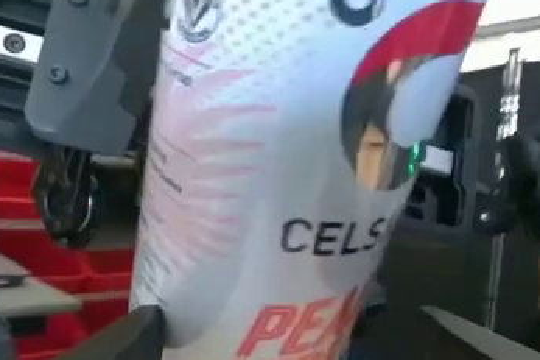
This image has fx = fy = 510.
how far left or right do the fingers have to go to be in line with the can seen at 313,44
Answer:
0.1 cm to the right
How far above or below the gripper's pointing line does the can seen at 313,44 sit in the in-hand camera?
a. 5.7 cm down
b. 5.7 cm up
Answer:
b
